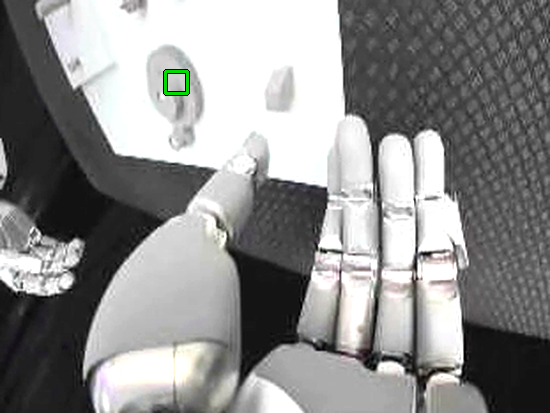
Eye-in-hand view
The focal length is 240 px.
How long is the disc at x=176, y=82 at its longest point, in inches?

2.9 in

